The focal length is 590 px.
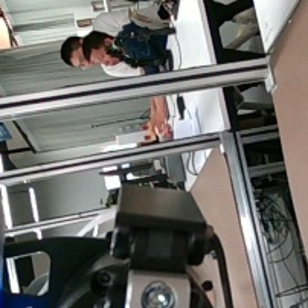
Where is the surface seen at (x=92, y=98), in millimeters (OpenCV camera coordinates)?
(-126, -115, 1282)

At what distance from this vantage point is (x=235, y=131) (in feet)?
6.426

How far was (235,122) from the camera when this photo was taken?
1.969m

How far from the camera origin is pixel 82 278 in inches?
11.95

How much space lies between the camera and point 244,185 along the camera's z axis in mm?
1912

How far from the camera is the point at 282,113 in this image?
50.34 inches

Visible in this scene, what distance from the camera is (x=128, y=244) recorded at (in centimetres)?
22.7

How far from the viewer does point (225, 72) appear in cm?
130.9

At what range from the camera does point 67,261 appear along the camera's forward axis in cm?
31.6

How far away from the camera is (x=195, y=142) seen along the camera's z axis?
80.63 inches
